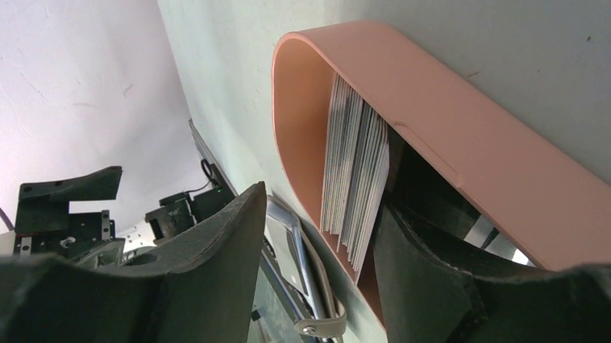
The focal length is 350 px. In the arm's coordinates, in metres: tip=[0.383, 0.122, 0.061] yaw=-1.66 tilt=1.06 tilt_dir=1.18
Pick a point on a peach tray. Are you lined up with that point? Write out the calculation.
Peach tray: at (570, 221)
Going straight down, the gripper lands at: (347, 177)
Offset right in the picture: about 0.077 m
Offset up in the picture: about 0.036 m (measured in the arm's xy plane; from this camera angle, the point appears below the landing spot)
Picture right, in the arm's axes = (cos(yaw), sin(yaw)) = (cos(-1.66), sin(-1.66)) = (-0.089, -0.996)
Picture up, in the arm's axes = (-sin(yaw), cos(yaw)) = (0.996, -0.089)
Move = offset right * picture right + offset up * picture up = 0.077 * (-0.089, -0.996) + 0.036 * (0.996, -0.089) = (0.029, -0.080) m
Goal = tip + move = (0.383, 0.122) + (0.029, -0.080) = (0.412, 0.042) m
Length of the move = sqrt(0.029^2 + (-0.080)^2) = 0.085 m
Lined up (within 0.02 m)? 0.085 >= 0.02, so no
